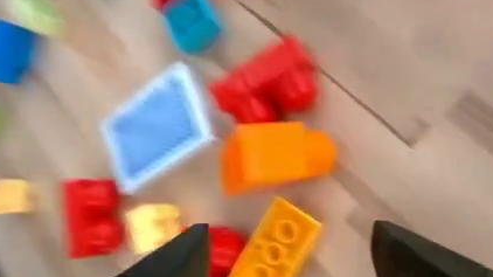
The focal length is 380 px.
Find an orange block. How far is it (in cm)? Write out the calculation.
Location: (279, 153)
Endpoints: (270, 122), (282, 183)
Size in the image = √((282 − 270)² + (183 − 122)²) = 62 px
Actual size ≈ 3.4 cm
Distance from the camera = focal length × actual size / size in the image = 380 × 3.4 / 62 = 20.8 cm
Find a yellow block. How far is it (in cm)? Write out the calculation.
Location: (273, 256)
Endpoints: (250, 240), (299, 270)
Size in the image = √((299 − 250)² + (270 − 240)²) = 57 px
Actual size ≈ 3.5 cm
Distance from the camera = focal length × actual size / size in the image = 380 × 3.5 / 57 = 23.3 cm
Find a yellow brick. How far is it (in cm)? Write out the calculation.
Location: (9, 198)
Endpoints: (9, 179), (9, 213)
Size in the image = 213 − 179 = 34 px
Actual size ≈ 3.3 cm
Distance from the camera = focal length × actual size / size in the image = 380 × 3.3 / 34 = 36.9 cm
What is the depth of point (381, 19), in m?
0.230
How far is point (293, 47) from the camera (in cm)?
22.1
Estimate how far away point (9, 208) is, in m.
0.363
